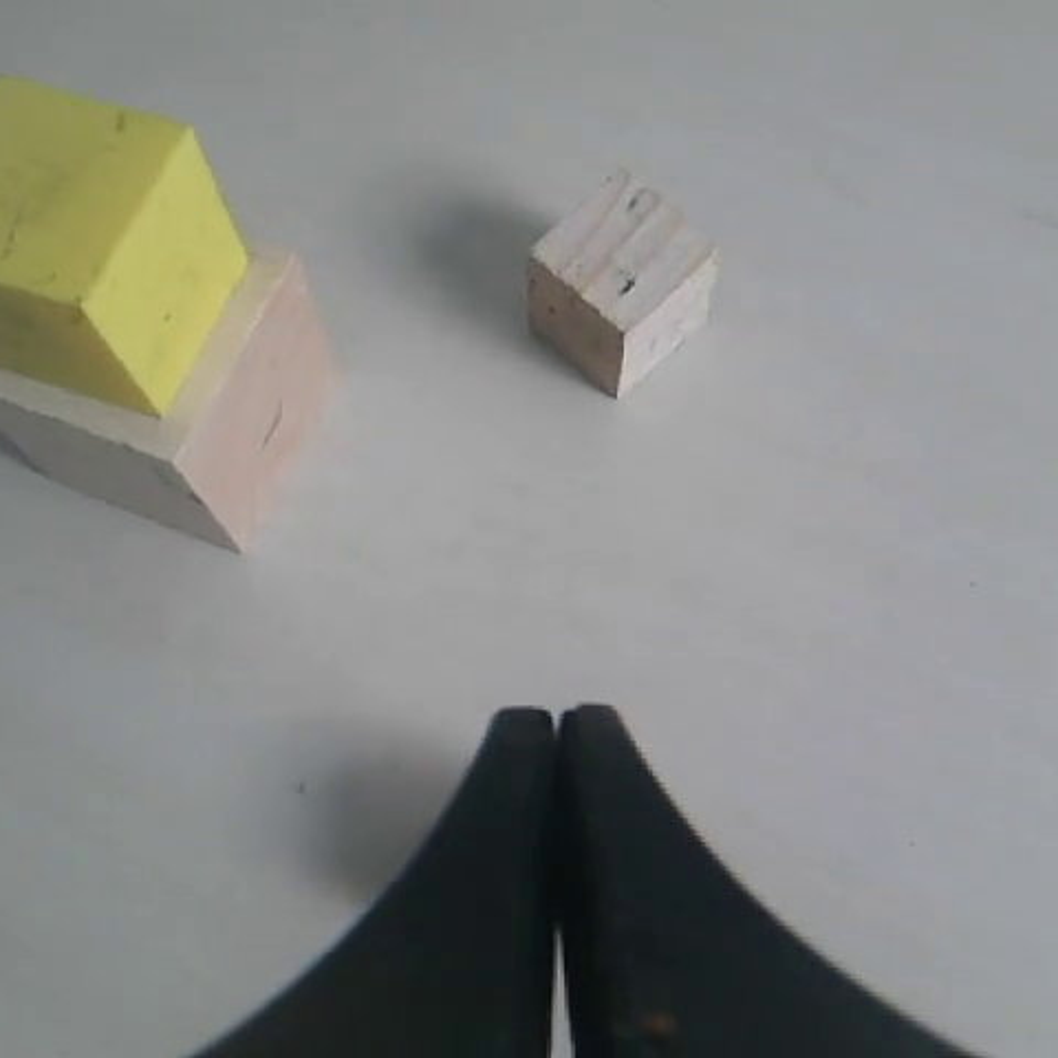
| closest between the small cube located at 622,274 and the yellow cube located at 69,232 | The yellow cube |
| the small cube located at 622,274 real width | 6.6 centimetres |
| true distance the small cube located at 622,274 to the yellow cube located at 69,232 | 17.8 centimetres |
